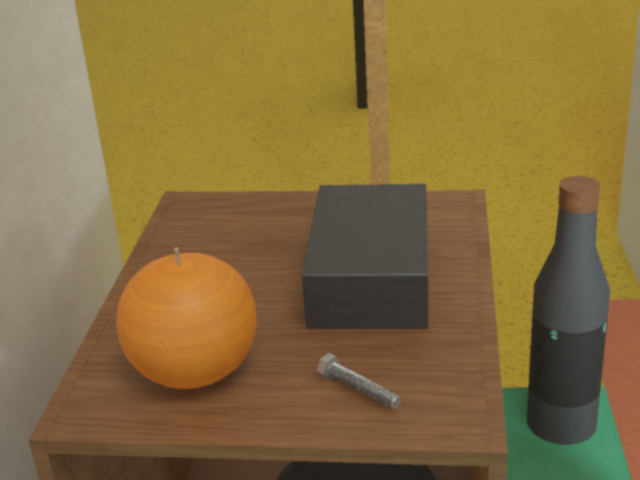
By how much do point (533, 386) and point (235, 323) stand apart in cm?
38.4

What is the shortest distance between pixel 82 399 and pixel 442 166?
8.453 ft

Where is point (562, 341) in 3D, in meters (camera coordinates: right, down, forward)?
(0.193, 0.081, 0.779)

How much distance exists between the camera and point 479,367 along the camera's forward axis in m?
0.551

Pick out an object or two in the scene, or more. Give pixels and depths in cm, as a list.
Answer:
- bottle (569,323): 76.9 cm
- box (367,258): 58.7 cm

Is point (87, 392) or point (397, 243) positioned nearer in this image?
point (87, 392)

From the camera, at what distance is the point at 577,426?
819 millimetres

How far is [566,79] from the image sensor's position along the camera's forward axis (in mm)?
3646

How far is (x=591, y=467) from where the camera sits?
80.3cm

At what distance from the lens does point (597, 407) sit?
82.6 cm

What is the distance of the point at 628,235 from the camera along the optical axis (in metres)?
2.488

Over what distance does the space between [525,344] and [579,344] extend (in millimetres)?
1462

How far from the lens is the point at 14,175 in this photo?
0.630m

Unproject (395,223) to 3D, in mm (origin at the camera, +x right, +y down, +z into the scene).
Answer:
(48, -11, 624)

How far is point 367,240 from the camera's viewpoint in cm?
60.7

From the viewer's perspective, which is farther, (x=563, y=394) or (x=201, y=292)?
(x=563, y=394)

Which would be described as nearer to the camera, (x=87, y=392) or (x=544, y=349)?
(x=87, y=392)

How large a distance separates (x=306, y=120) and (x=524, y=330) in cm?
144.4
